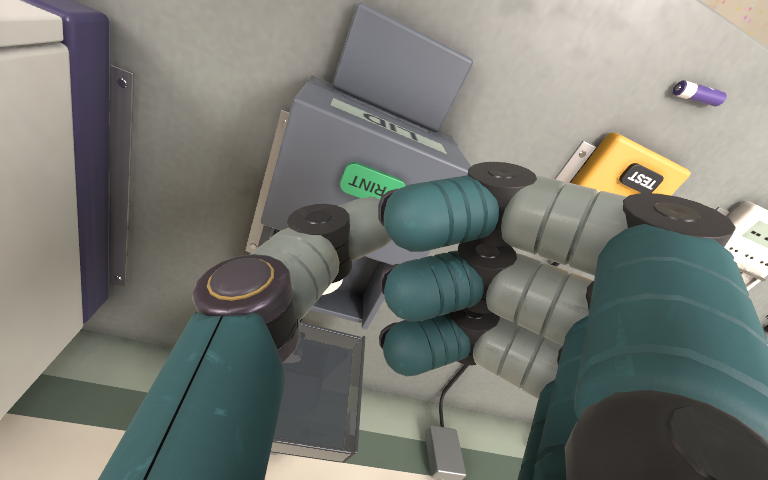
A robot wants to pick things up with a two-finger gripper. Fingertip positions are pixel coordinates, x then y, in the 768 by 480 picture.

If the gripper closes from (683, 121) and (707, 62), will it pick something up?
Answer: Yes

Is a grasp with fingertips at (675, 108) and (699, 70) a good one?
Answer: Yes

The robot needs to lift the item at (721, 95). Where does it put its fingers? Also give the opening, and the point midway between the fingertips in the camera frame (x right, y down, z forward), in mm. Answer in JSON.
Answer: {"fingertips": [[683, 111], [708, 72]], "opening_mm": 37, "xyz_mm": [310, -147, 343]}

